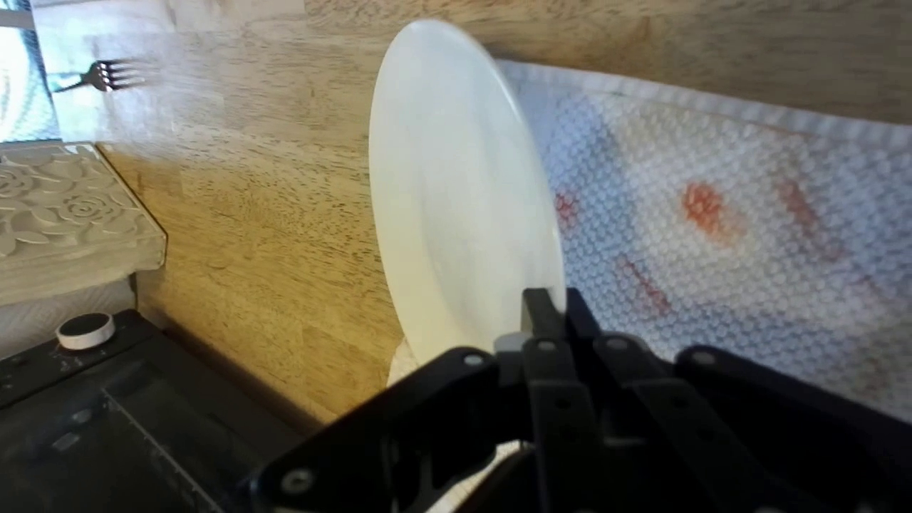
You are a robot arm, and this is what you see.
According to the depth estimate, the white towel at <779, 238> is 16.3 centimeters from the camera.
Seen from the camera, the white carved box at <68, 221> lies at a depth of 44.6 centimeters.
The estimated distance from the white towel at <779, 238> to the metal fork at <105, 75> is 54.5 centimeters.
